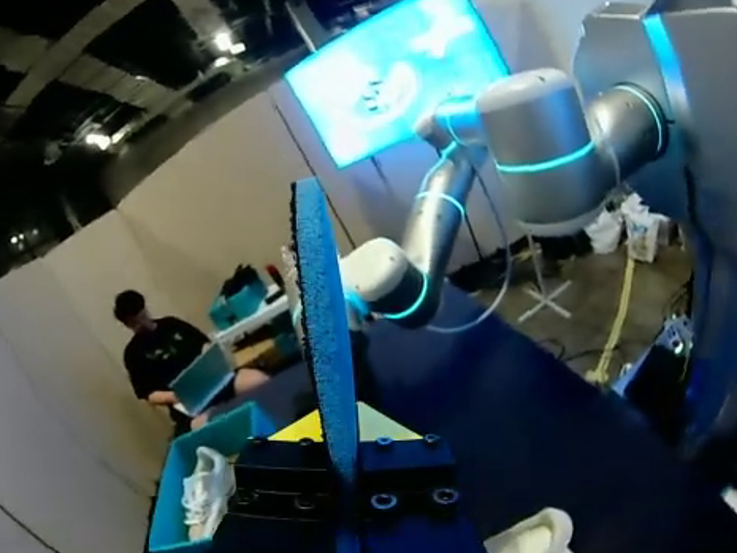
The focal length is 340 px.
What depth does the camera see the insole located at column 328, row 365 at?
about 7.5 cm
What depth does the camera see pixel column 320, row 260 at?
about 7.6 cm
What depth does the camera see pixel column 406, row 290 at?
about 50.2 cm
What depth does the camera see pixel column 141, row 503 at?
about 149.2 cm
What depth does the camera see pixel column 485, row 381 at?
about 68.0 cm
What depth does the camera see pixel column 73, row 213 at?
about 405.4 cm
